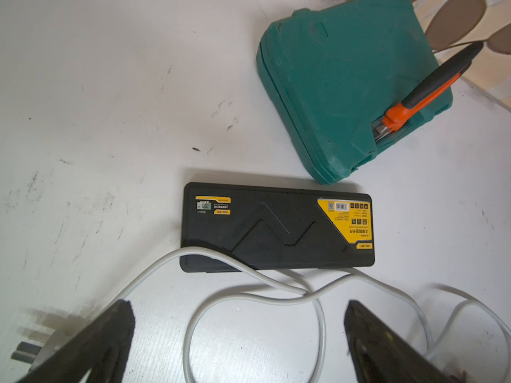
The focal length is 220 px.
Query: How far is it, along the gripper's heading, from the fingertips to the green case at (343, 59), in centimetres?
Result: 23.5 centimetres from the fingertips.
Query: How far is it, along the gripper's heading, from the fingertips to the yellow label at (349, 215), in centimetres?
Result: 16.9 centimetres from the fingertips.
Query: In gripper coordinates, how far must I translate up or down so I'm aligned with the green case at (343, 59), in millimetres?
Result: Move 101 millimetres up.
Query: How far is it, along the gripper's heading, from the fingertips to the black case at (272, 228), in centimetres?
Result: 13.8 centimetres from the fingertips.
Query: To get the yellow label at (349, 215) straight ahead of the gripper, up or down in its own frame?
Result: Go down.
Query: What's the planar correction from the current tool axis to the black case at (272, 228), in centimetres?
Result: It's 3.8 centimetres to the right and 6.0 centimetres down.
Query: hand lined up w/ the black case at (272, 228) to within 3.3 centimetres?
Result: No
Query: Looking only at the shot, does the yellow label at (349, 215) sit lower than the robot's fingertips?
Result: No.
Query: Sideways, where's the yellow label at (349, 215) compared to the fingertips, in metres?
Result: Estimate: 0.141 metres to the right.
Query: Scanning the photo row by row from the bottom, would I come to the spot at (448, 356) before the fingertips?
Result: Yes.
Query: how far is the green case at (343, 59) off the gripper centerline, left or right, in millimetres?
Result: I'd say 126 millimetres to the right.
